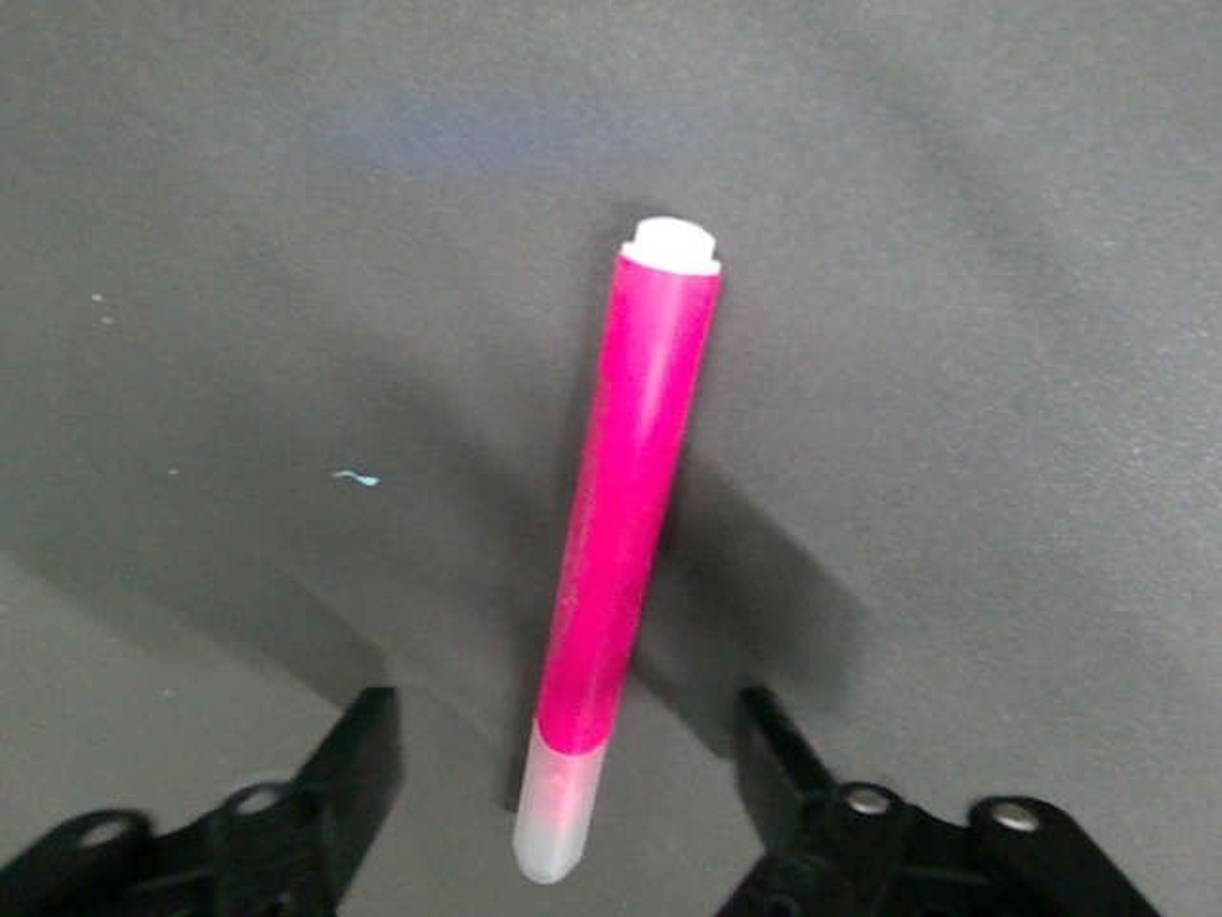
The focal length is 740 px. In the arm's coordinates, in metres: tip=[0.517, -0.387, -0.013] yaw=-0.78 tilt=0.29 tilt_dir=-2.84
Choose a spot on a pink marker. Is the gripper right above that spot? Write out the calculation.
Pink marker: pixel (669, 276)
Going straight down, the gripper lands at: (570, 746)
Gap right in the picture ≈ 0.023 m
Gap up in the picture ≈ 0.103 m
Picture right, in the arm's axes = (cos(yaw), sin(yaw)) = (cos(-0.78), sin(-0.78)) = (0.711, -0.703)
Picture up, in the arm's axes = (-sin(yaw), cos(yaw)) = (0.703, 0.711)
Move = gap right × picture right + gap up × picture up = 0.023 × (0.711, -0.703) + 0.103 × (0.703, 0.711) = (0.089, 0.057) m
Target = tip + move = (0.517, -0.387) + (0.089, 0.057) = (0.606, -0.330) m
Distance to move = √(0.089² + 0.057²) = 0.106 m
Lined up (within 0.02 m)? 0.106 ≥ 0.02, so no
